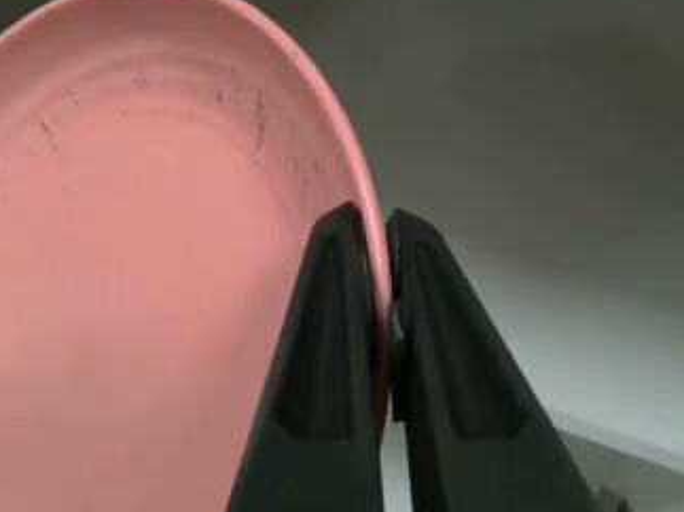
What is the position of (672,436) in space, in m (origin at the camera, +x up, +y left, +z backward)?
(-0.081, -0.147, -0.310)

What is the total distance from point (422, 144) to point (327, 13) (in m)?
0.153

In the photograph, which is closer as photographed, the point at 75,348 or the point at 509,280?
the point at 75,348

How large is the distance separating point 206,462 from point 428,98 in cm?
35.0

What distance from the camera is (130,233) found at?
0.156 meters

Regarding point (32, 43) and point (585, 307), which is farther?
point (585, 307)

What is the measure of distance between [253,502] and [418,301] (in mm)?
38

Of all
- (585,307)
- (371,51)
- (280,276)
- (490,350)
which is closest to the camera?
(490,350)

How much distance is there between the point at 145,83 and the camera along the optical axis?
155mm

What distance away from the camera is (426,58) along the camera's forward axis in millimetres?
473

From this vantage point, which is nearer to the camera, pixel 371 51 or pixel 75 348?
pixel 75 348

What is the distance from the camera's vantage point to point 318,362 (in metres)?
0.087

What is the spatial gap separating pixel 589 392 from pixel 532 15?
0.971ft

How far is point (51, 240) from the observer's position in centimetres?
16.7

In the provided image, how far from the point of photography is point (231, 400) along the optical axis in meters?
0.139

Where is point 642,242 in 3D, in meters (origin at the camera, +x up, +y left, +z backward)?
(0.007, -0.160, -0.372)

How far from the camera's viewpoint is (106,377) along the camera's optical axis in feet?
0.508

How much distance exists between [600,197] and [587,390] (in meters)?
0.122

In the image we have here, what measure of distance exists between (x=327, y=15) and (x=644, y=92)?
0.227m

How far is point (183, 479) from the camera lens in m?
0.141

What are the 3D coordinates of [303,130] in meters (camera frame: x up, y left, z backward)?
(0.024, 0.008, -0.131)

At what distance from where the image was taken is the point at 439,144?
1.384 feet

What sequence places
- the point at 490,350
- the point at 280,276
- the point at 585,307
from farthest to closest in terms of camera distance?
the point at 585,307 > the point at 280,276 > the point at 490,350
